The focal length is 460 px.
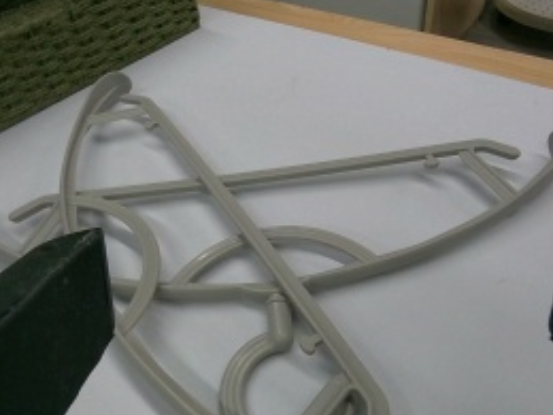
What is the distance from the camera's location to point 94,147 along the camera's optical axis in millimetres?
383

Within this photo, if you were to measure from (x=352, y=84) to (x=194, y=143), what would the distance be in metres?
0.153

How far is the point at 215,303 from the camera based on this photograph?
26.1 centimetres

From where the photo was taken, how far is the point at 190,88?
44.0 centimetres

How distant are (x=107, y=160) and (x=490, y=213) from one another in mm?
282

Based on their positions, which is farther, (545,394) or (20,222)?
(20,222)

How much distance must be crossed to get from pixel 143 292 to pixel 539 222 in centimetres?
24.0

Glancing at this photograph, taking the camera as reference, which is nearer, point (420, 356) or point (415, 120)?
point (420, 356)

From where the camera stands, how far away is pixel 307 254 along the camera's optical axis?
0.280m

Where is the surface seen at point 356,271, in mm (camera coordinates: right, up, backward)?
(45, -36, -258)

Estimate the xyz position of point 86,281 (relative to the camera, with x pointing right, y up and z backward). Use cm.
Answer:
(-3.3, -1.3, -8.2)

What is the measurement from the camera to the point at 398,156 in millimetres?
319

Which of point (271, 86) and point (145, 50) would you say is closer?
point (271, 86)

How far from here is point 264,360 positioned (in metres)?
0.233

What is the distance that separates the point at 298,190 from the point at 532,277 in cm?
15.4

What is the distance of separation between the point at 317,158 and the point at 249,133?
6.6cm

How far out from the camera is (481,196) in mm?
301

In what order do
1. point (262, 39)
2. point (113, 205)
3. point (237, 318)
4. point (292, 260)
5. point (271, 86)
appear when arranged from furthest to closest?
point (262, 39)
point (271, 86)
point (113, 205)
point (292, 260)
point (237, 318)

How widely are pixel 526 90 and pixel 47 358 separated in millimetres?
420

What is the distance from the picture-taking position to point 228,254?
0.280 metres

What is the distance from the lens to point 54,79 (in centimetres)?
43.0

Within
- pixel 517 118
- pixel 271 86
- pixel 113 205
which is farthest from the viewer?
pixel 271 86

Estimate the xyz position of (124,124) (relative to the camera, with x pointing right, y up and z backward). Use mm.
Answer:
(-131, 72, -404)
